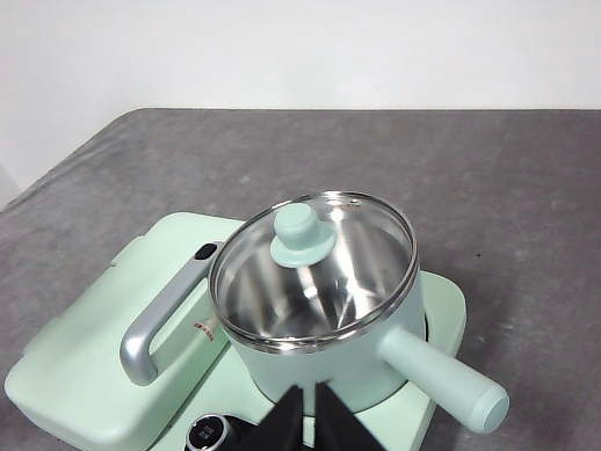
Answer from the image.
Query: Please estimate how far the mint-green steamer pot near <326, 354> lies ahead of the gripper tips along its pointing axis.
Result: 19.2 centimeters.
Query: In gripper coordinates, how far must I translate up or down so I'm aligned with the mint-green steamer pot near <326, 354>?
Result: 9.7 centimeters down.
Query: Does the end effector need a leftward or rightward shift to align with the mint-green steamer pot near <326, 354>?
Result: Right.
